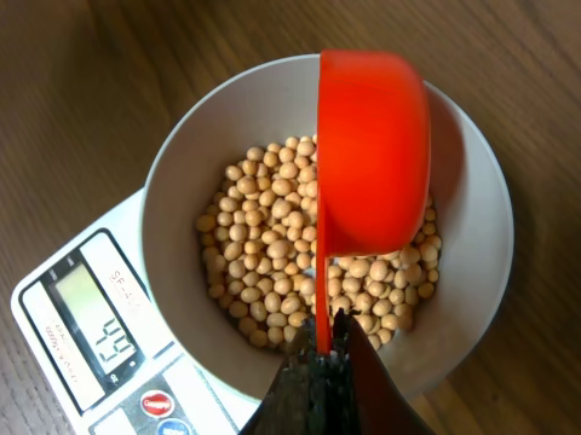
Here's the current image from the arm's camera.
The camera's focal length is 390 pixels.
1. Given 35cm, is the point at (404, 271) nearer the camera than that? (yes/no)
Yes
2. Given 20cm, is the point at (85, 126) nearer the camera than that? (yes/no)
No
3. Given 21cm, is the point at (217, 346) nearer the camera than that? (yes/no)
Yes
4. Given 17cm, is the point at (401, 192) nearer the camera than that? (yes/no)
Yes
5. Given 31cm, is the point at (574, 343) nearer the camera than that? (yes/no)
Yes
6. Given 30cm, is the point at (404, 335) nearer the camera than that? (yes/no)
Yes
